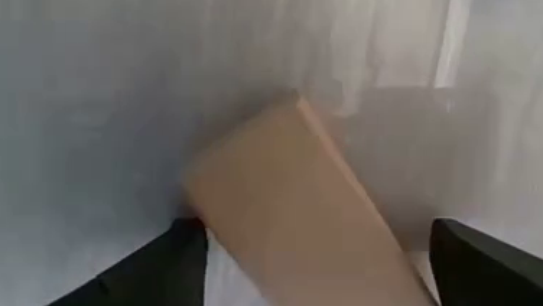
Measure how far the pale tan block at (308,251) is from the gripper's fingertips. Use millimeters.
9 mm
